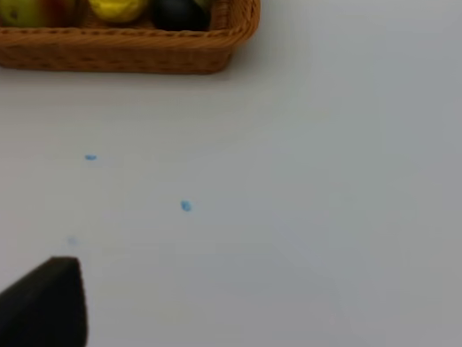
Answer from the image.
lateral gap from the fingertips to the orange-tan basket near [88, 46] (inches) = left: 7
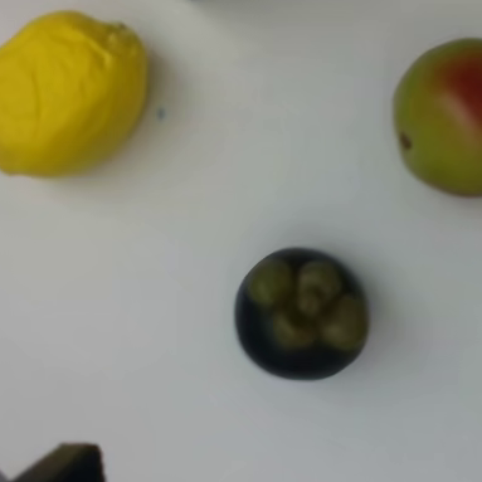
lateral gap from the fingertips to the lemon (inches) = left: 5
